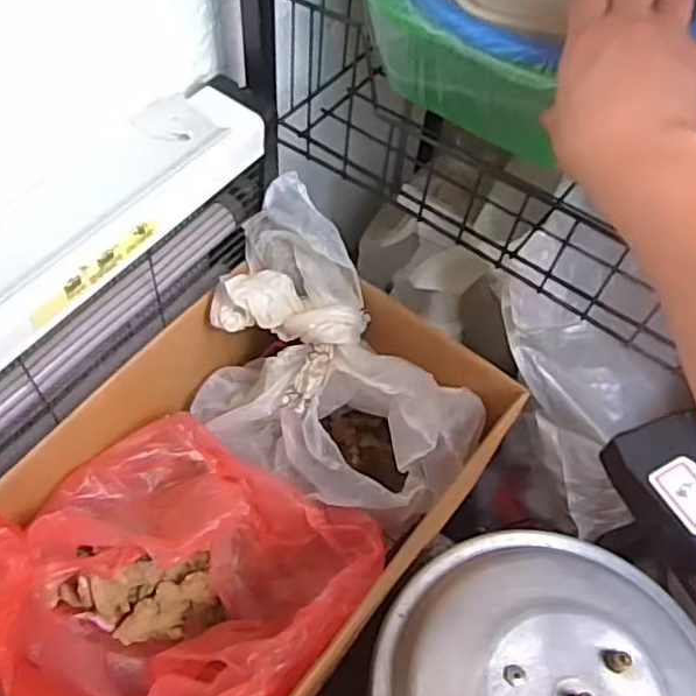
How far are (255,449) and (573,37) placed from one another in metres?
0.316

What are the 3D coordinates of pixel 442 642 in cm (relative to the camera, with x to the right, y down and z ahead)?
(6.3, 20.0, 42.4)

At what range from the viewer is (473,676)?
1.340 ft

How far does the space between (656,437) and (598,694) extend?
0.846 feet

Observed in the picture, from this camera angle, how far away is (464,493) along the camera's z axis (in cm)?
52.9

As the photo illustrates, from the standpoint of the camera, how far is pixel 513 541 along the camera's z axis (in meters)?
0.492

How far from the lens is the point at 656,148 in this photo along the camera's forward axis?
320 mm

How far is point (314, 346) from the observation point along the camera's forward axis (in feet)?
1.640

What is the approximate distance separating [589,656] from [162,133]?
0.431 m

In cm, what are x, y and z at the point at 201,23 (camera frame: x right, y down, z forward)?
(-9.6, -19.9, 45.4)

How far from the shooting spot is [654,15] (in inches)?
14.80

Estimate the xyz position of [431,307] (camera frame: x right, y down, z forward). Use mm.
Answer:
(70, -29, 601)

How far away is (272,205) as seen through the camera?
493 mm

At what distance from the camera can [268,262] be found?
0.507 m

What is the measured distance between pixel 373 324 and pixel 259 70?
18.6 cm

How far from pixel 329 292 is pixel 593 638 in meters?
0.305

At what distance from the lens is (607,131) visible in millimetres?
347

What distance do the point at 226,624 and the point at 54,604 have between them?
11.7 cm
